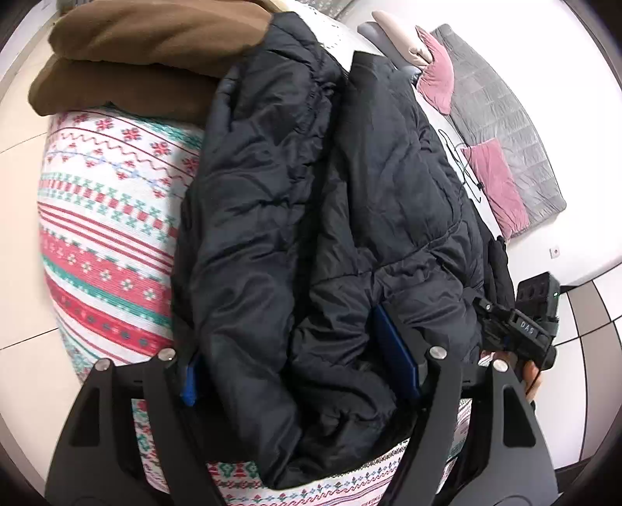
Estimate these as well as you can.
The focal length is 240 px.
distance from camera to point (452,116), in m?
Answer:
1.283m
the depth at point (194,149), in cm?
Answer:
16.6cm
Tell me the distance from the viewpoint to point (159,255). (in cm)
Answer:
13.0cm
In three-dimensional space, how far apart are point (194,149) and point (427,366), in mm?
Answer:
202mm
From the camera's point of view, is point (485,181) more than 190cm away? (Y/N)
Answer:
N
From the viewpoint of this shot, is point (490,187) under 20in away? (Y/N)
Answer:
N
